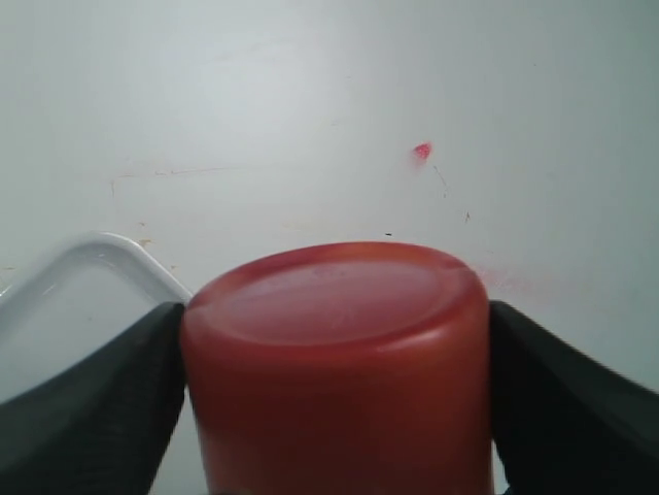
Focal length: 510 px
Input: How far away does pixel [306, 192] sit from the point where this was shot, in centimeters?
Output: 34.3
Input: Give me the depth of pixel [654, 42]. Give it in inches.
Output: 22.4
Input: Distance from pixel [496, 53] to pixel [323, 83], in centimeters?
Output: 18.0
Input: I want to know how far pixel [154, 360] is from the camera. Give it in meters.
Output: 0.099
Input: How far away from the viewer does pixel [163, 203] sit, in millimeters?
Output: 299
